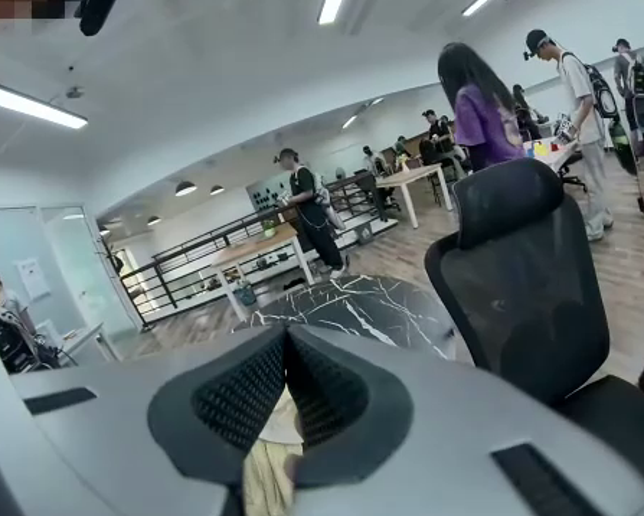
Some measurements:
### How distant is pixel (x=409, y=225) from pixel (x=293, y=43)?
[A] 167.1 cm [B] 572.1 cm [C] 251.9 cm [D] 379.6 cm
[D] 379.6 cm

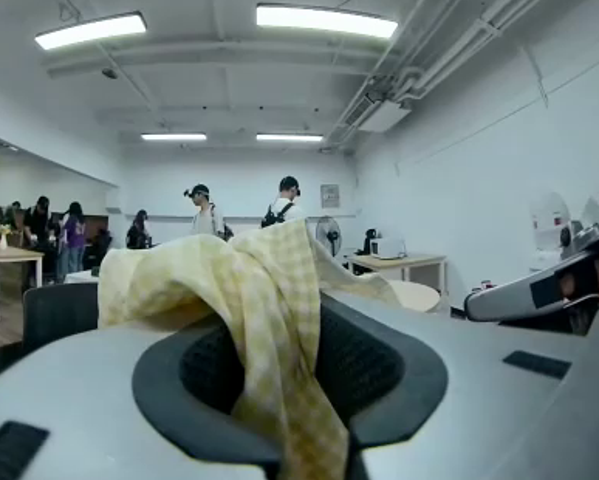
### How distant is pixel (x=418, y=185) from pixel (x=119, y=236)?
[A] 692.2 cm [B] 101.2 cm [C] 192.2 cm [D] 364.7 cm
[A] 692.2 cm

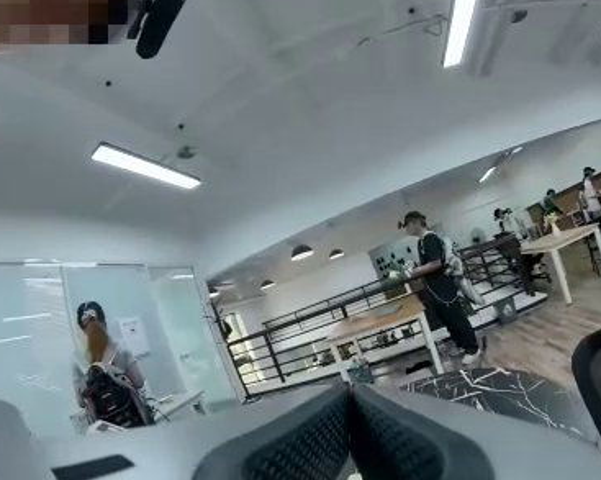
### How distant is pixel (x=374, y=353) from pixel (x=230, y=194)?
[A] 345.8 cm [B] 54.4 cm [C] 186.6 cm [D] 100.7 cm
[A] 345.8 cm

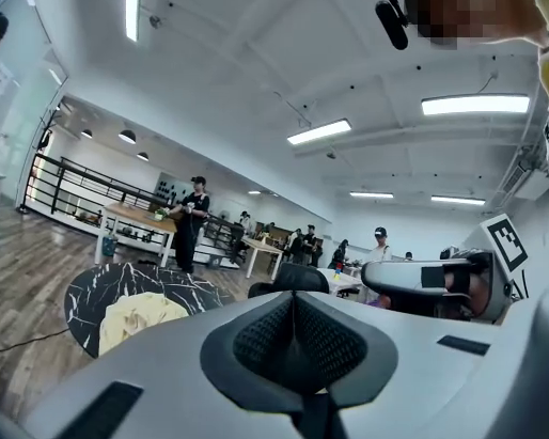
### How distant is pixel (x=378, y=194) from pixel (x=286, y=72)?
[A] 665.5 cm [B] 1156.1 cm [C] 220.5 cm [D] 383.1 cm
[D] 383.1 cm

